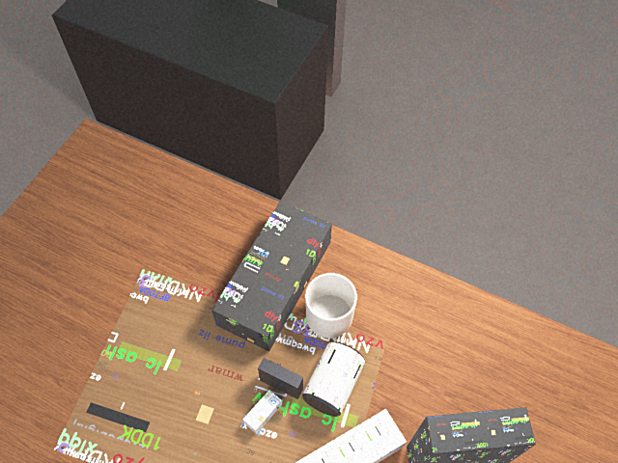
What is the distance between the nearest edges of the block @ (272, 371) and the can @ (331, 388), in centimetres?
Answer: 0.8 centimetres
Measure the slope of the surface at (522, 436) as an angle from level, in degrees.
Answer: 0°
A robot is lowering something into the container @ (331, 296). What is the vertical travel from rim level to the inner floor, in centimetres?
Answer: 8.8 centimetres
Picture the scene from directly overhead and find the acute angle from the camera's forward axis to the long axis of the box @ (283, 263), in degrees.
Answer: 26°
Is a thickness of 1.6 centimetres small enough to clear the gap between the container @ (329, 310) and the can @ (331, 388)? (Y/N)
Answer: Y
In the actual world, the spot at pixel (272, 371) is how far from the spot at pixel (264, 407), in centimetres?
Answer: 6.7 centimetres
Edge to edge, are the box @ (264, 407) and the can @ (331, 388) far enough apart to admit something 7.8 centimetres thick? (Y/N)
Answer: N
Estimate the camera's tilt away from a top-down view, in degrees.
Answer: 30°
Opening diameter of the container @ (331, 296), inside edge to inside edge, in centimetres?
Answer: 8.6 centimetres
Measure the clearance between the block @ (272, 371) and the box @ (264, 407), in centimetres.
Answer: 1.4 centimetres
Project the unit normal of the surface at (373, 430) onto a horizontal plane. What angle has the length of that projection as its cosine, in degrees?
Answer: 90°
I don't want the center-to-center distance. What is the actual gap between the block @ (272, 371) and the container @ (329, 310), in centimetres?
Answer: 10.3 centimetres
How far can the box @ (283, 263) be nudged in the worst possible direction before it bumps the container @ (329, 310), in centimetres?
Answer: 2.2 centimetres
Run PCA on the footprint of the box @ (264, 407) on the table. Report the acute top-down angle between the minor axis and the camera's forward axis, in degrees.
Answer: 50°
